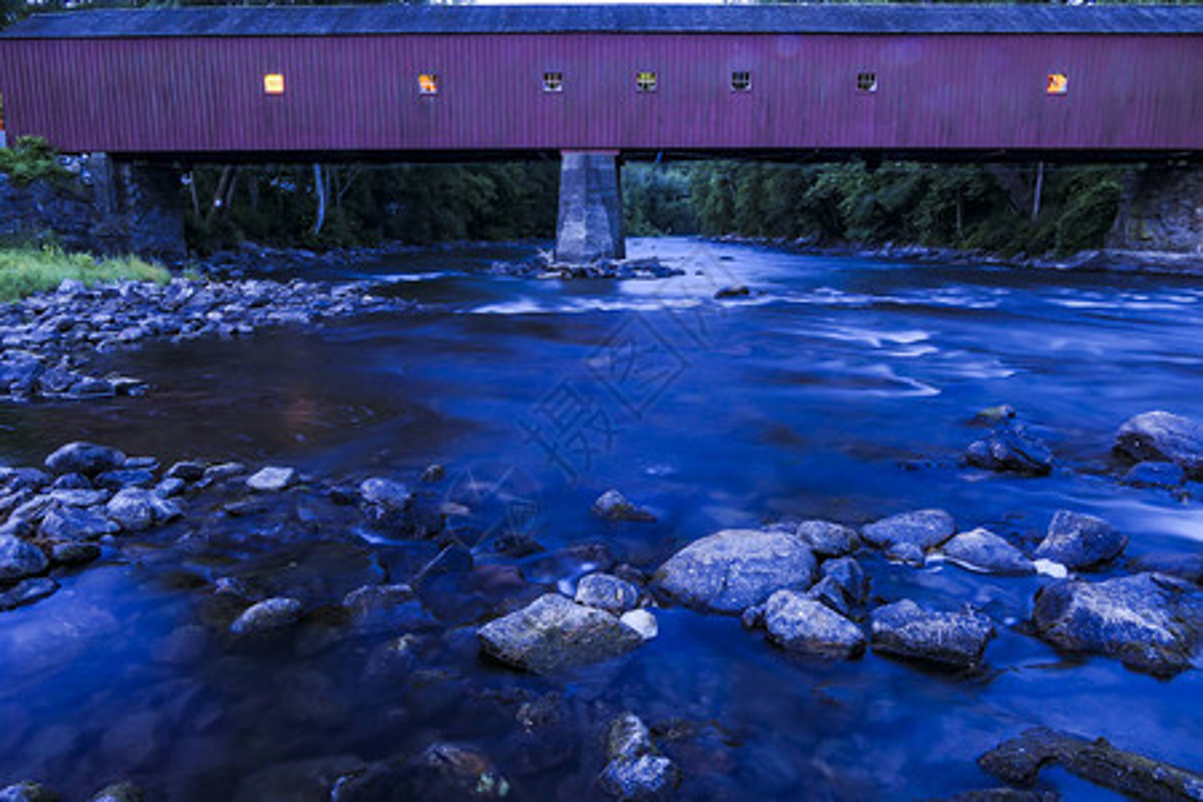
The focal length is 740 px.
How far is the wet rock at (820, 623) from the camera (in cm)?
268.6
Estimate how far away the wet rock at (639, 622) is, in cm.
283.1
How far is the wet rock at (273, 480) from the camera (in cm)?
423.8
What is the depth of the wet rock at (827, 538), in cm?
342.0
